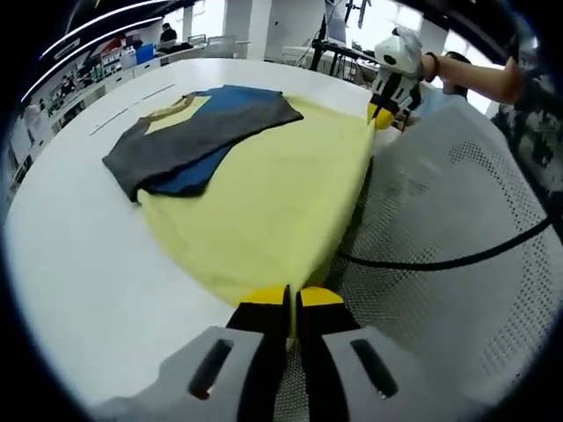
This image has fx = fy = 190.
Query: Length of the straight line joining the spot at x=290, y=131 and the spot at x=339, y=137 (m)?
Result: About 0.072 metres
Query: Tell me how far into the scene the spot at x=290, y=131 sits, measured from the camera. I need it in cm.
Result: About 25.0 centimetres
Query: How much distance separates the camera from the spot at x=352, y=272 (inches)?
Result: About 5.6 inches
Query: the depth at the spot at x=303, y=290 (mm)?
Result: About 106 millimetres
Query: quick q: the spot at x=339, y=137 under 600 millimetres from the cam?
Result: Yes
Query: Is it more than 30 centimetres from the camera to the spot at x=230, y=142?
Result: No
